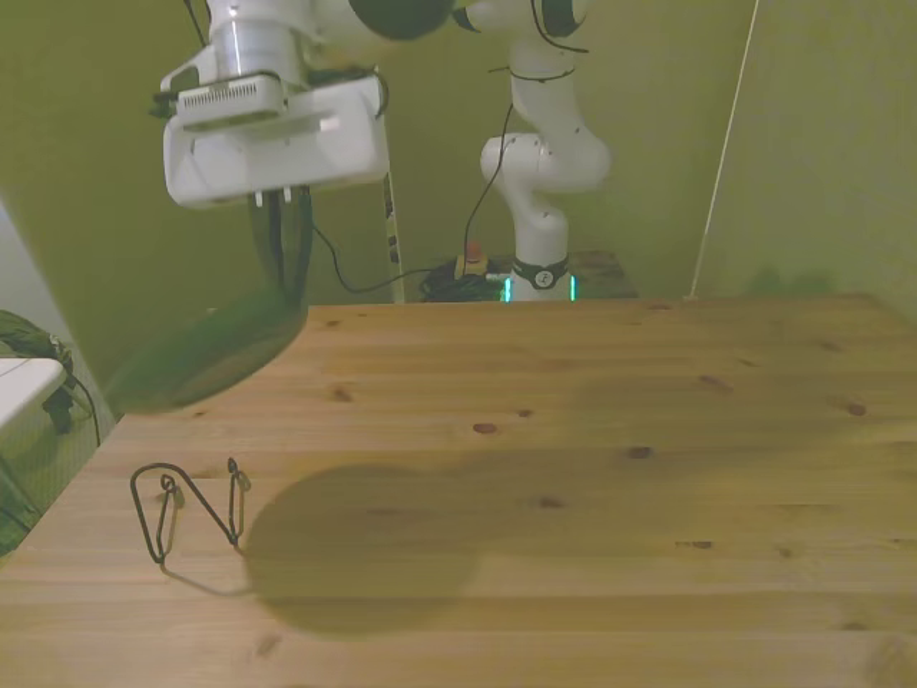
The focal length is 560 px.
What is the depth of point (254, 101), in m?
0.458
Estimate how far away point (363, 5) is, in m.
0.470
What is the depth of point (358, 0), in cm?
46.9
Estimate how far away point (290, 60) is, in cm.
45.5
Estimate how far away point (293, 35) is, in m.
0.458
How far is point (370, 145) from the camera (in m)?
0.453
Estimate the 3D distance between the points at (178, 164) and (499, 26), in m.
0.553
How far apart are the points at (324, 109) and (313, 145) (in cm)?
3.1
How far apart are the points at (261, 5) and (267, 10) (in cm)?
0.6
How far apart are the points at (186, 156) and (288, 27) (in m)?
0.141
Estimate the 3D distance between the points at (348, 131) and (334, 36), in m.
0.123
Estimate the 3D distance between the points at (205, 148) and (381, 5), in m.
0.193
